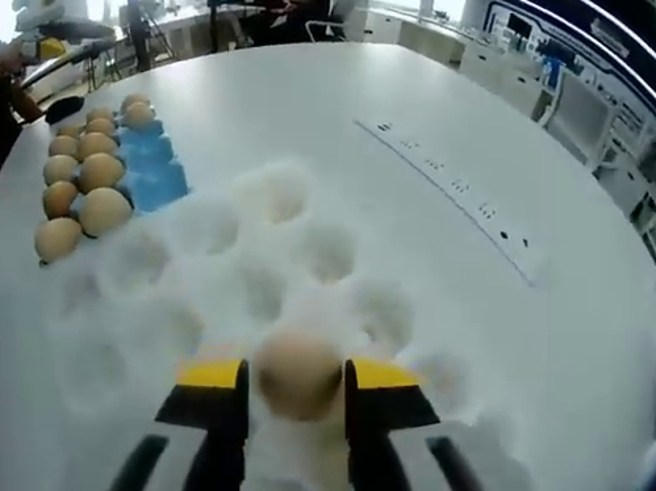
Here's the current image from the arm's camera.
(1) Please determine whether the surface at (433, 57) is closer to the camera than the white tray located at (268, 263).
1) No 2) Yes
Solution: 1)
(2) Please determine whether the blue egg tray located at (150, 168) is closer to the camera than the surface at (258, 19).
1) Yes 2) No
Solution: 1)
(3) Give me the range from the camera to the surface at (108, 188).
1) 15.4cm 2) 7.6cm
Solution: 1)
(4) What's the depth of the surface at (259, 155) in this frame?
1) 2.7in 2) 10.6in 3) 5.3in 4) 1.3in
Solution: 2)
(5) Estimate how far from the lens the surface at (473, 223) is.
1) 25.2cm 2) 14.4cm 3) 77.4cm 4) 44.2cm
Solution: 1)
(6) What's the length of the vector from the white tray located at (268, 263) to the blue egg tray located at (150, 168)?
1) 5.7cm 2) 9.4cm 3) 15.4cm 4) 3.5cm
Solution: 3)
